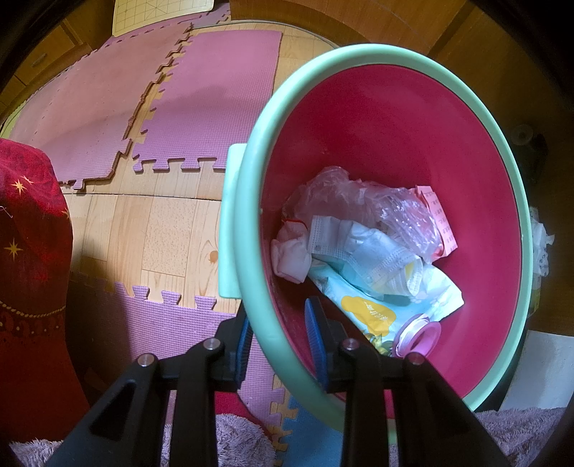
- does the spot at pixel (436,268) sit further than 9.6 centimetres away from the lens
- Yes.
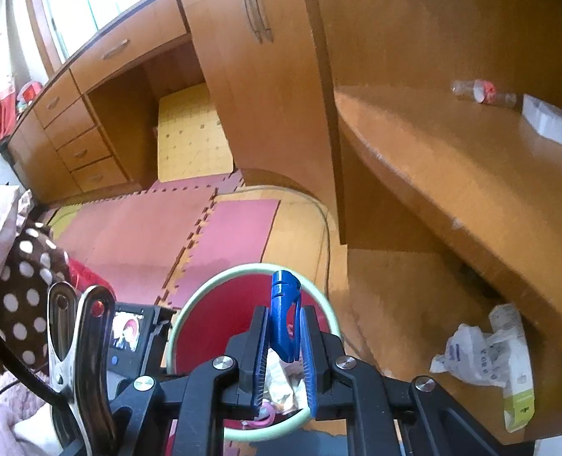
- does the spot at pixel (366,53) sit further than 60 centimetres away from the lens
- No.
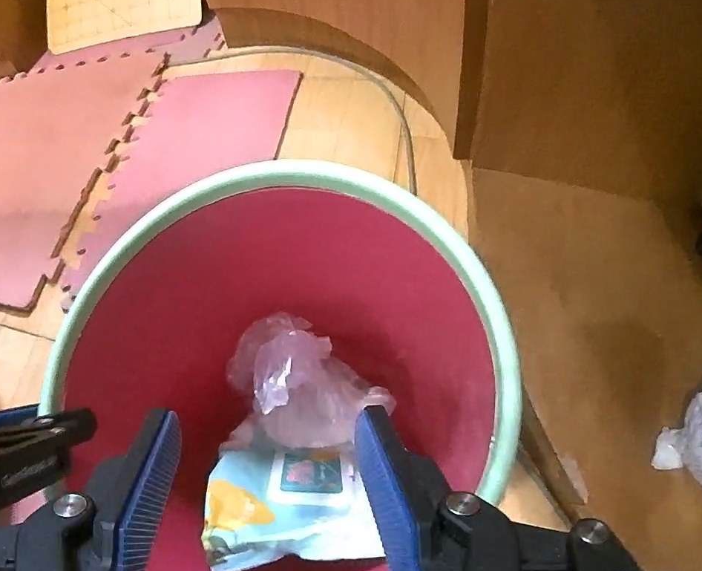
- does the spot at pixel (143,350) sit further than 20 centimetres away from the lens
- Yes.
